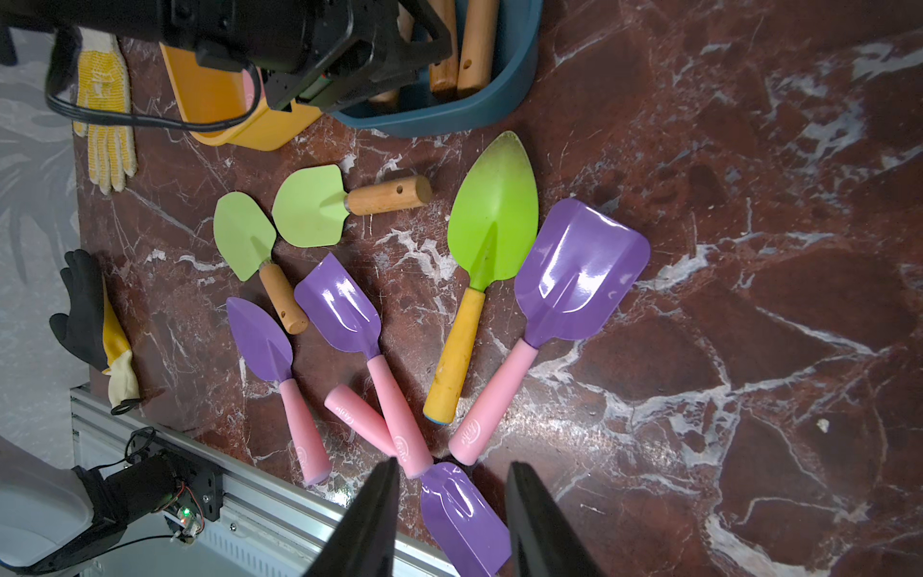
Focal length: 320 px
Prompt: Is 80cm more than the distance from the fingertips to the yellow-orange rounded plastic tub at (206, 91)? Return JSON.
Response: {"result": true}

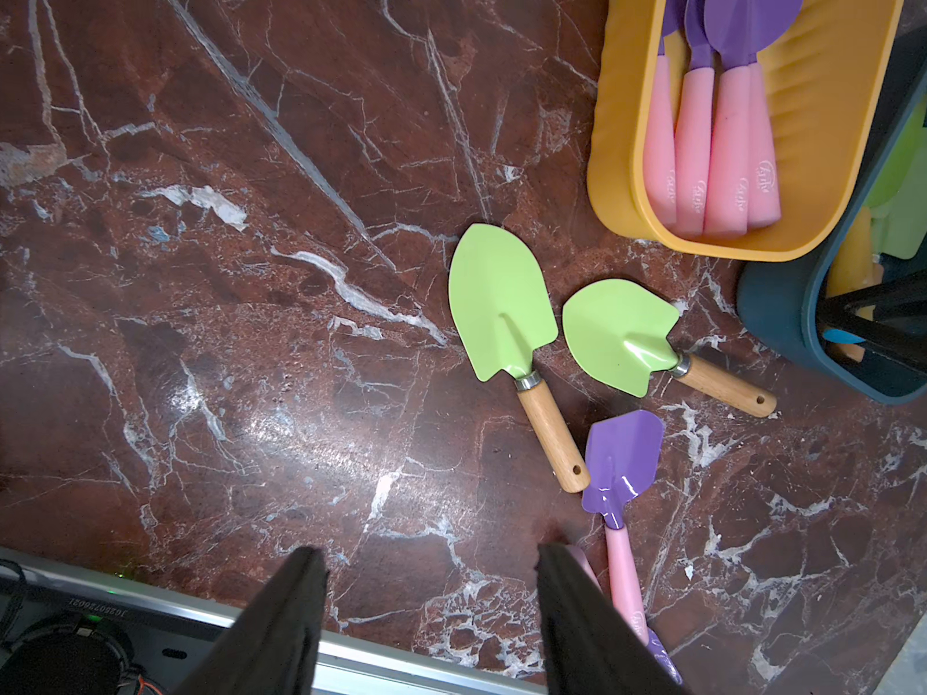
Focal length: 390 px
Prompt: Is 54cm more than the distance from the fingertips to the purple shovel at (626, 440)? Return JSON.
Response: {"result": true}

